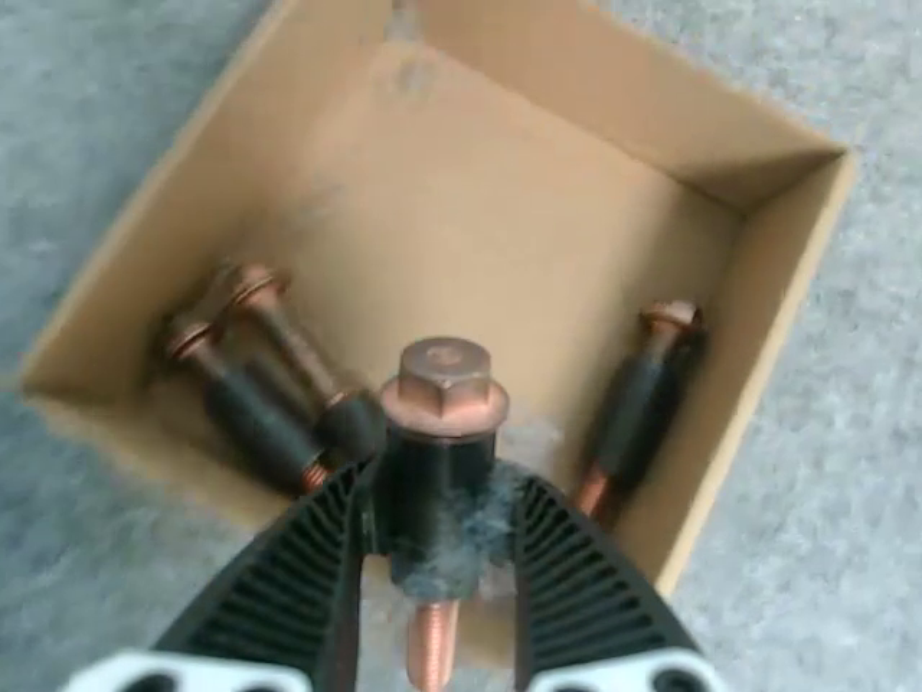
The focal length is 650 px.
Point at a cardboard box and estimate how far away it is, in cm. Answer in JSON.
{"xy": [513, 176], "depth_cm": 22.1}
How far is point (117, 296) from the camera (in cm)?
16.3
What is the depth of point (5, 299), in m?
0.201
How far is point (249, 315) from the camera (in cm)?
19.3
